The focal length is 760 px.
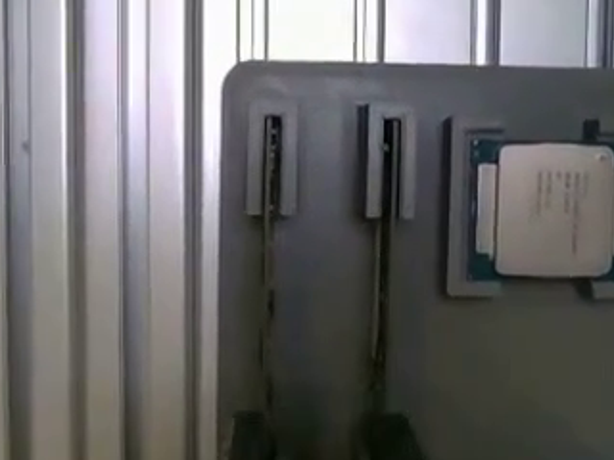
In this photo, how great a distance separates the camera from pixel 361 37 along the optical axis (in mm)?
259

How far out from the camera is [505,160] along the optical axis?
0.241 metres

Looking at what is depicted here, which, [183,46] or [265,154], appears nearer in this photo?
[265,154]

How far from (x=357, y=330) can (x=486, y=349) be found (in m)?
0.044

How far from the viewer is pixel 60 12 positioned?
25.1cm

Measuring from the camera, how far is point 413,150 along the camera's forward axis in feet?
0.753

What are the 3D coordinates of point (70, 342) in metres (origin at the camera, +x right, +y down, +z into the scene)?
(-0.082, 0.039, 0.259)

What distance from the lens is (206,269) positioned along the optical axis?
0.260m

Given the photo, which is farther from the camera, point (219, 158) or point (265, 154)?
point (219, 158)

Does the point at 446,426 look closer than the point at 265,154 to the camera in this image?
No

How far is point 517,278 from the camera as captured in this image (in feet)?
0.844

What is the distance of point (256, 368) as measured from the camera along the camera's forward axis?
0.254m

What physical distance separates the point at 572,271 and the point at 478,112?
59 millimetres

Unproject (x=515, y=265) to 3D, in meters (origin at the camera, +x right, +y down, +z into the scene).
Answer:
(0.066, 0.011, 0.244)

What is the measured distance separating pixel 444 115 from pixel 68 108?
12.7cm

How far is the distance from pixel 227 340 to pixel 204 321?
1.3cm

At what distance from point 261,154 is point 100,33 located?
76 mm

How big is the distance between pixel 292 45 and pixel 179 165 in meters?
0.057

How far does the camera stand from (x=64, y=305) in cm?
25.8

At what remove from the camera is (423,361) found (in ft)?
0.844

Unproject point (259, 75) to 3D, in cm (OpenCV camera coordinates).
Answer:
(-1.6, -5.1, 24.8)
